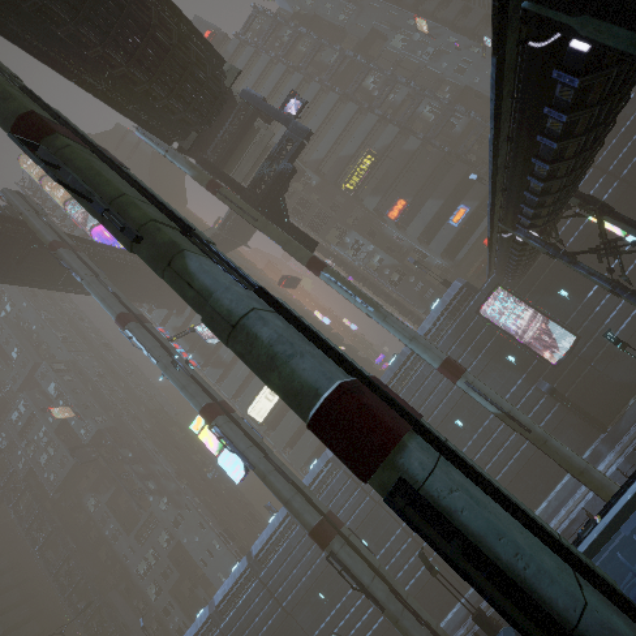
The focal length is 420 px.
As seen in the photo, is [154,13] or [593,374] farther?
[593,374]

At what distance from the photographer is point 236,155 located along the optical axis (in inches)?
1414

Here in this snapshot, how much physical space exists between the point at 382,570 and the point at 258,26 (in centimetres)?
6536

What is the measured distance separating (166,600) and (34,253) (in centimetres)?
4720

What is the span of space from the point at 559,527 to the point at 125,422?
55985 mm

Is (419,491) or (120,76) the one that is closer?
(419,491)

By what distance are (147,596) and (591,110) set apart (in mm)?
70062

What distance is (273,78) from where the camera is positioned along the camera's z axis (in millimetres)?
51534

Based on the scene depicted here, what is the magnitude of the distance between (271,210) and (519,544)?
76.0ft

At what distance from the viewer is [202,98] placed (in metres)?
21.9

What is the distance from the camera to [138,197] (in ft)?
27.0

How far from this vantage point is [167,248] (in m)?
7.14

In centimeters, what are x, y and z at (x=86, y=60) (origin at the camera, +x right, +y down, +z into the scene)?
(-1015, -1134, 1785)

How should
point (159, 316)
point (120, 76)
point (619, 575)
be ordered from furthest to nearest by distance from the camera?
1. point (159, 316)
2. point (120, 76)
3. point (619, 575)

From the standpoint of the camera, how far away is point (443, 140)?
151ft

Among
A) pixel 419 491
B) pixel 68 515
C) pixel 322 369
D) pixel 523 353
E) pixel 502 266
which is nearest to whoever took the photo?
pixel 419 491

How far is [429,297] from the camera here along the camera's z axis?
4357 centimetres

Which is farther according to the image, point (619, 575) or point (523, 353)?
point (523, 353)

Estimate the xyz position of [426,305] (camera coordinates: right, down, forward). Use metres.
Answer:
(11.58, -1.43, 43.97)

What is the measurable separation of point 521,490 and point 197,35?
35.3 metres

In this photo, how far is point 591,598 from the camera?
4892mm

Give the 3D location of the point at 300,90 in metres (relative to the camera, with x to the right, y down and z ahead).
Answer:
(-2.18, -28.47, 50.31)

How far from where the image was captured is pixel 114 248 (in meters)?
41.7
